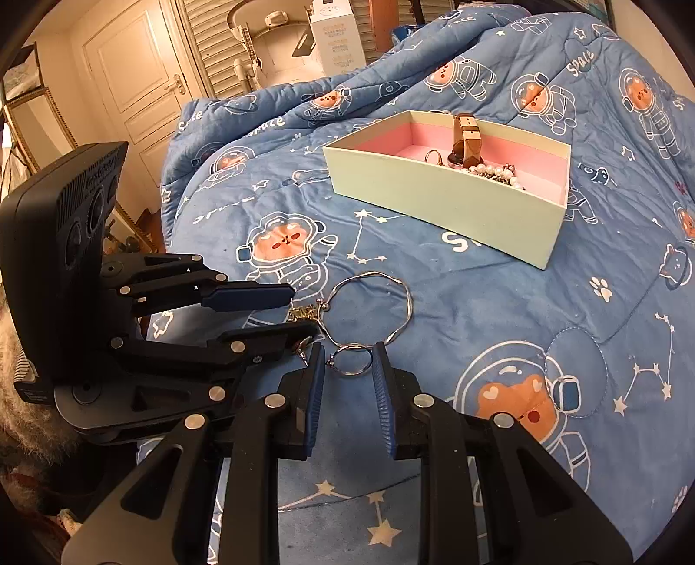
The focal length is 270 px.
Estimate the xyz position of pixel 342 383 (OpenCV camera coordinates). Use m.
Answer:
(-0.002, 0.051, 0.127)

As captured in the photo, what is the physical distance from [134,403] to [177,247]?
211mm

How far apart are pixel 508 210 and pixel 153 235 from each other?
228.7 centimetres

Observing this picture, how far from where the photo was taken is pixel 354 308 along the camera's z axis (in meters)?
0.15

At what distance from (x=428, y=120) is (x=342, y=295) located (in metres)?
0.25

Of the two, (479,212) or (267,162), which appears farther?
(267,162)

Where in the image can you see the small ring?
[352, 359]

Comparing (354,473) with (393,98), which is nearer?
(354,473)

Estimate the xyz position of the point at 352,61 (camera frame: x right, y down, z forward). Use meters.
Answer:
(0.013, -0.564, 0.519)

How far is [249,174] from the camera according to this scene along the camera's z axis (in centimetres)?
31.4

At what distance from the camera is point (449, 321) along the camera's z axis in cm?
13.7

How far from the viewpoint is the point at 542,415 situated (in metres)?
0.09

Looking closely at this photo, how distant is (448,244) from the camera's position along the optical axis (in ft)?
0.57

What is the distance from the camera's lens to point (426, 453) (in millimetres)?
60

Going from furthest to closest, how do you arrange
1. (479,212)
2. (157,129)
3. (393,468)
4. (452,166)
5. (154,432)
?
(157,129) → (452,166) → (479,212) → (393,468) → (154,432)

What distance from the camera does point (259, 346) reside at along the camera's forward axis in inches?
4.95

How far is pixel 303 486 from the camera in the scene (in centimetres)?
9.3

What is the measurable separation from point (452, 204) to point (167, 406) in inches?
7.59
